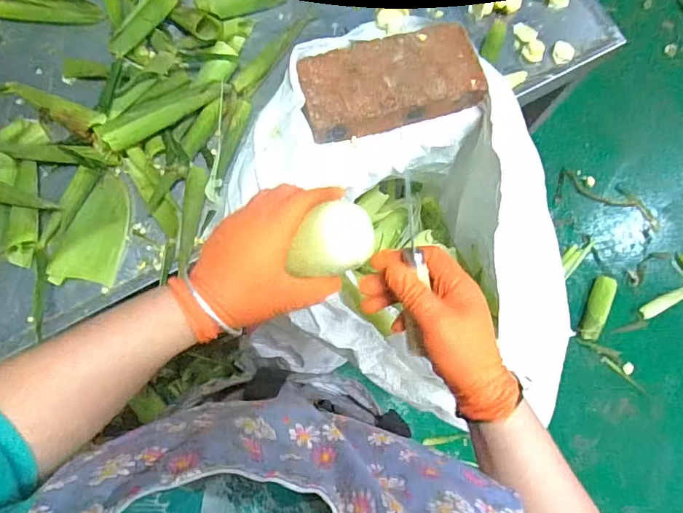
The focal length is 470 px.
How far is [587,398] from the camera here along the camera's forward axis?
137.3 centimetres

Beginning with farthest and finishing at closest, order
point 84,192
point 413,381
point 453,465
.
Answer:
point 84,192, point 413,381, point 453,465

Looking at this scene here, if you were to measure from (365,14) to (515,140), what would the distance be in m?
0.262

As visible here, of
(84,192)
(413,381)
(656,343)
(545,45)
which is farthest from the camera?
(656,343)

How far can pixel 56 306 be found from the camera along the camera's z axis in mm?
752

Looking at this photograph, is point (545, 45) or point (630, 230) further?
point (630, 230)

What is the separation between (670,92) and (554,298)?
1.318 meters

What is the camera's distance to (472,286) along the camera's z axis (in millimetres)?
384

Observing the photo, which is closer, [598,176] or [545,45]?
[545,45]

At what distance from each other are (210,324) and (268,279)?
0.180 feet

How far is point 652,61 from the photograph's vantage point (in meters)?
1.571

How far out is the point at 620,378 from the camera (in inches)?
53.41

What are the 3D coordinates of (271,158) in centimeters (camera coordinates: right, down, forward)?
(-9.0, -12.5, 60.5)

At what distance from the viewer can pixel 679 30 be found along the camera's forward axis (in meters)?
1.581

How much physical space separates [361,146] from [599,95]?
1246 millimetres

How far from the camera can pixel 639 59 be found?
1.563m

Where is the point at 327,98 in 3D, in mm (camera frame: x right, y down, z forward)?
(-18, -197, 590)

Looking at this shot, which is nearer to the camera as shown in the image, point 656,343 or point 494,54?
point 494,54

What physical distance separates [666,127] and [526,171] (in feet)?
3.964

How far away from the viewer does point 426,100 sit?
594mm

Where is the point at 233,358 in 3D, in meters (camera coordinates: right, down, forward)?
(-0.296, 0.280, 1.297)

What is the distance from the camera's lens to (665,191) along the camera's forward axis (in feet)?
4.953

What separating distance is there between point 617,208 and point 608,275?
0.216 metres
